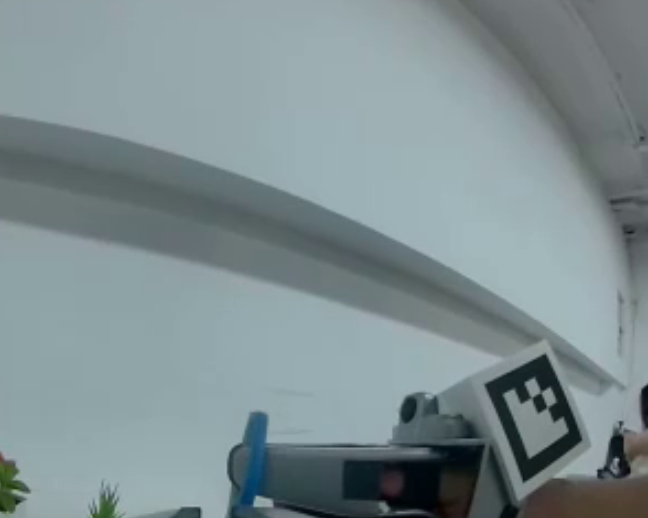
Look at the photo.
(1) Give me the range from the camera to the spot at (210, 49). Use millimeters. Tell me briefly.
Solution: It's 669 mm away.
(2) Give the 3D distance separating the spot at (386, 408) and the blue scissors handle seen at (256, 452). Use millimeters. Tell me briefly.
Solution: Around 911 mm, point to point.
(3) Need depth of the blue scissors handle seen at (256, 452) from the camera. Use millimeters. Tell me briefly.
Solution: Roughly 138 mm.
(4) How far away does the spot at (210, 67) sit from the point where this was shot, in millimeters? Tell me briefly.
Solution: Somewhere near 656 mm.
